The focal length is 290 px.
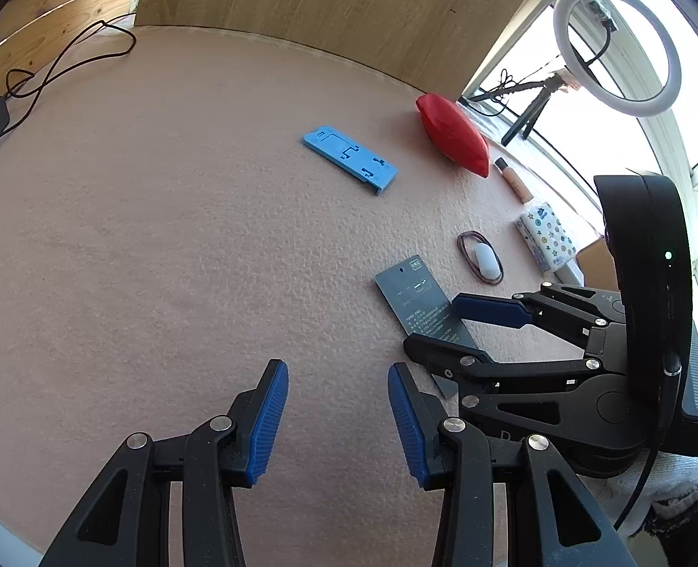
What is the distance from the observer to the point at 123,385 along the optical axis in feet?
0.33

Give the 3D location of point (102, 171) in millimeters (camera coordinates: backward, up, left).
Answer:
(-135, 78, 166)

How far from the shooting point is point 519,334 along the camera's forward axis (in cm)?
22.2

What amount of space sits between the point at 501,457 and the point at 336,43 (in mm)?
472

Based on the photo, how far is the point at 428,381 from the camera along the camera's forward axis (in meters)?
0.17

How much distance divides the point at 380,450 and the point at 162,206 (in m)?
0.19

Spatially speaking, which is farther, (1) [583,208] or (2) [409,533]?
(1) [583,208]

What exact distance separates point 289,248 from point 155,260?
0.08 m

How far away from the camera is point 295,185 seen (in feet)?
0.62

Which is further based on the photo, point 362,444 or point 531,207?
point 531,207

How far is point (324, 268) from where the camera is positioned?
172mm

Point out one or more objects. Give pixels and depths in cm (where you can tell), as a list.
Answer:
- ring light [615, 43]
- card [421, 299]: 18.8 cm

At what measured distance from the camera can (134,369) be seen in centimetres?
10.7

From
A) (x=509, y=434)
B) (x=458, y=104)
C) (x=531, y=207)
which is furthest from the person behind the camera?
(x=458, y=104)

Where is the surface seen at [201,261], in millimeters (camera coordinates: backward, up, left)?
(-143, 12, 79)

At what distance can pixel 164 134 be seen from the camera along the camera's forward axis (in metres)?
0.17

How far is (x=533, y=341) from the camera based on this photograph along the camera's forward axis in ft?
0.75

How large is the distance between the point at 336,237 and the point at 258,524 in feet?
0.56
